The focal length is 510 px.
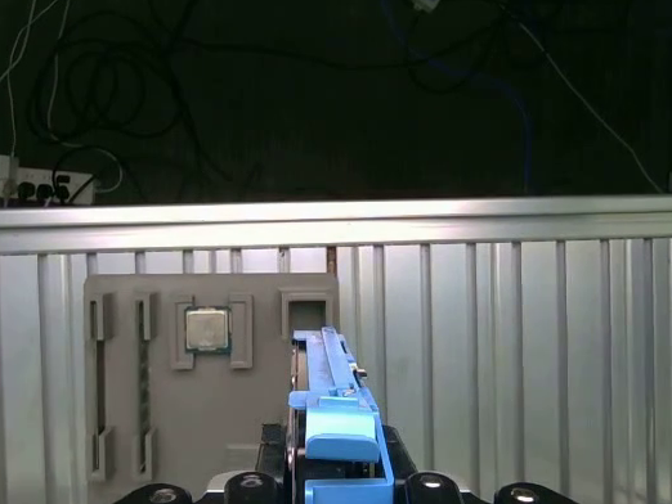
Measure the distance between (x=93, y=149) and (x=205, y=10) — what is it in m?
0.436

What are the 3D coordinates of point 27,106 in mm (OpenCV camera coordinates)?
(-751, -356, 1186)

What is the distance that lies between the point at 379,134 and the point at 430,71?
206 millimetres

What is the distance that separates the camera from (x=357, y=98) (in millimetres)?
1268

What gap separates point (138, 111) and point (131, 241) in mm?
922

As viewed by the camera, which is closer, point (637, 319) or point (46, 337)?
point (46, 337)

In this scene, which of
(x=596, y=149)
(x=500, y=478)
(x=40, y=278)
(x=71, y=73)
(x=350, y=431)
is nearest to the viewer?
(x=350, y=431)

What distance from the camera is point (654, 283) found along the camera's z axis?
1.515ft

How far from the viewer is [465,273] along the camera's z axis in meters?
0.443

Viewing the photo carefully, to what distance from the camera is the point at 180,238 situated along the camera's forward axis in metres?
0.416

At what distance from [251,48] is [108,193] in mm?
499

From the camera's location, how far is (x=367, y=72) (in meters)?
1.268

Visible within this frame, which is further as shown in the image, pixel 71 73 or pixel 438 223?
pixel 71 73

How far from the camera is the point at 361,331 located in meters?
0.434

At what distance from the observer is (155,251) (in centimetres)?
41.4

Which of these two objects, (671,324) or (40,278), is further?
(671,324)

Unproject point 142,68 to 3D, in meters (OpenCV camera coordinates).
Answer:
(-0.473, -0.448, 1.210)

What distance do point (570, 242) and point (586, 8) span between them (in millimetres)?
1150

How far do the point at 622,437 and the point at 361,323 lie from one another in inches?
10.03

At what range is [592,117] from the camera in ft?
4.385

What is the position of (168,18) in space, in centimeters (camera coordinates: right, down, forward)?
(-41.0, -57.1, 121.1)

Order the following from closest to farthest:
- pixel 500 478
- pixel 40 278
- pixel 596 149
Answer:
pixel 40 278 < pixel 500 478 < pixel 596 149

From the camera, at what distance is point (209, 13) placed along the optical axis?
4.004ft
